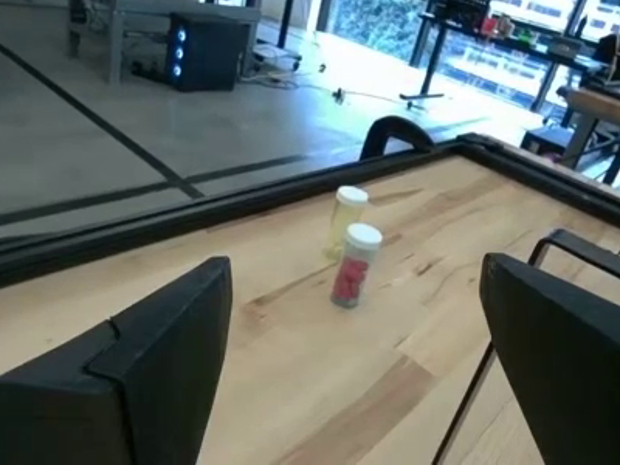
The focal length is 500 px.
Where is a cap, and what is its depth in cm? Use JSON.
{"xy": [361, 233], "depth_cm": 37.0}
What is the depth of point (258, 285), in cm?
38.6
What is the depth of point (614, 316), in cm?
7.3
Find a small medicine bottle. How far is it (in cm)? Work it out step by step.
Location: (352, 196)
Edge pixels: (339, 256), (354, 188)
Span in pixels = √((354 - 339)² + (256 - 188)²) = 70 px
True span ≈ 6.3 cm
Distance from the camera = focal length × true span / span in pixels = 500 × 6.3 / 70 = 45.0 cm
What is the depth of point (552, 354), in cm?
7.9
